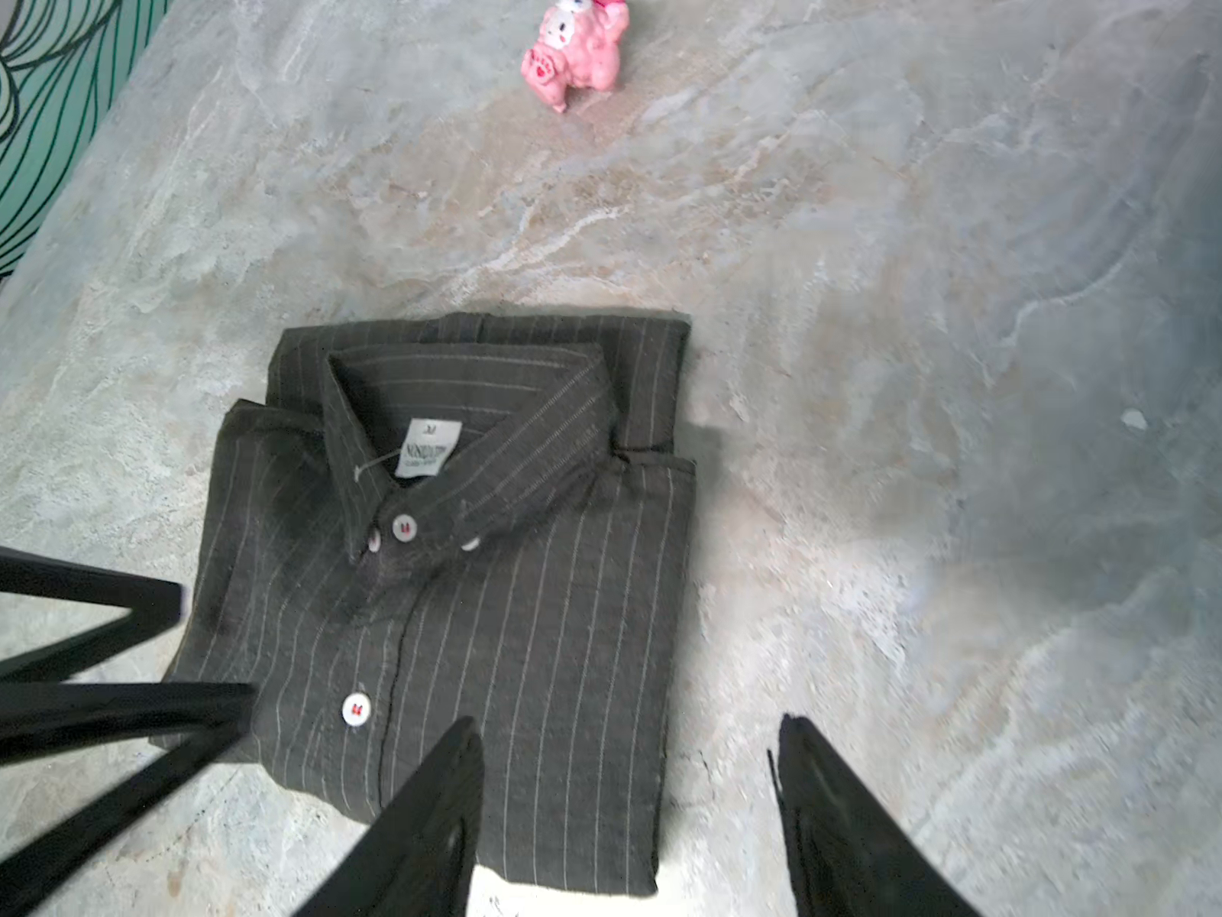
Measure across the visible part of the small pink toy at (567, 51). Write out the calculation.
Real span ≈ 5.4 cm
Endpoints: (535, 45), (619, 62)
Apparent span = √((619 − 535)² + (62 − 45)²) = 86 px
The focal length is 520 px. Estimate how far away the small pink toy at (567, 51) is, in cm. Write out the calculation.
Depth = focal length × real span ÷ apparent span = 520 × 5.4 ÷ 86 = 32.7 cm
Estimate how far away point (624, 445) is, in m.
0.240
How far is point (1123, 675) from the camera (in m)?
0.196
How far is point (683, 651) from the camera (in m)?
0.238
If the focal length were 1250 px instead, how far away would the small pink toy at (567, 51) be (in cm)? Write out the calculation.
Depth = focal length × real span ÷ apparent span = 1250 × 5.4 ÷ 86 = 78.5 cm
